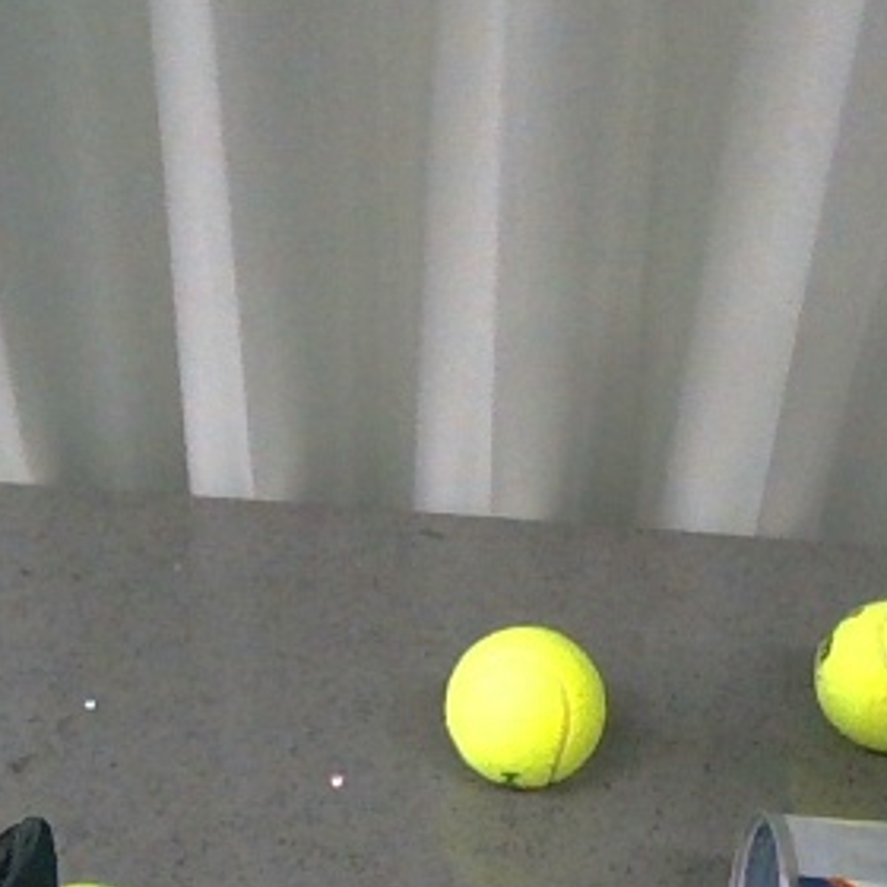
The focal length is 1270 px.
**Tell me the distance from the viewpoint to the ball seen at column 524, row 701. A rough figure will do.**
51 centimetres.

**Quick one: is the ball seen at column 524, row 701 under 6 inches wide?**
Yep.

